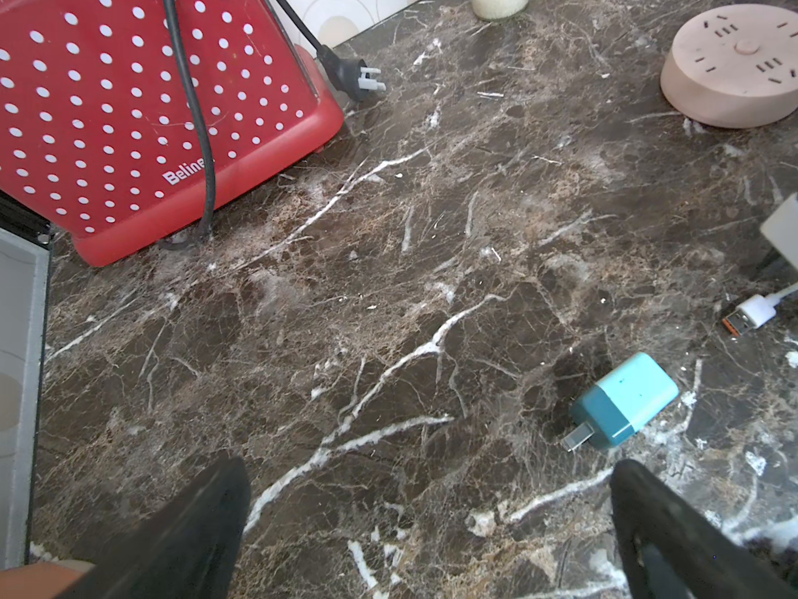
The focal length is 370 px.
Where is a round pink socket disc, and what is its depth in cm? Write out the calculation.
Location: (745, 66)
Endpoints: (725, 127), (766, 4)
Size in pixels = √((766 - 725)² + (127 - 4)²) = 130 px
Real size ≈ 10.6 cm
Depth = focal length × real size / size in pixels = 370 × 10.6 / 130 = 30.2 cm
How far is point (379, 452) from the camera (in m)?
0.243
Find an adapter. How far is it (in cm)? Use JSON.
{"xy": [626, 401], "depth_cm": 18.9}
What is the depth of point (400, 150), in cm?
35.6
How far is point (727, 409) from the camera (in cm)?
21.3
